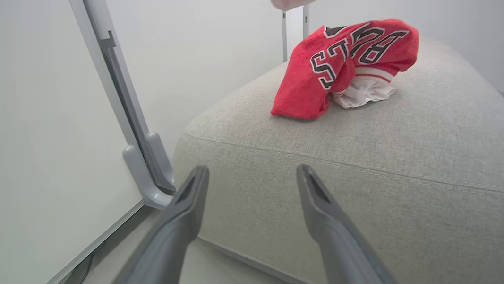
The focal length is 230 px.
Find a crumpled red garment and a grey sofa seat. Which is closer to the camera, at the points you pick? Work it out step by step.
Crumpled red garment: pixel (333, 66), depth: about 29.5 cm
Grey sofa seat: pixel (405, 148), depth: about 26.3 cm
Comparison: 26.3 < 29.5
Closer: grey sofa seat
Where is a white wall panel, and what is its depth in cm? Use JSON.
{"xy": [27, 134], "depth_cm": 40.2}
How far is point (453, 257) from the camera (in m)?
0.231
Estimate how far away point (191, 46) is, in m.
0.732
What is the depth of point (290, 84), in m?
0.337
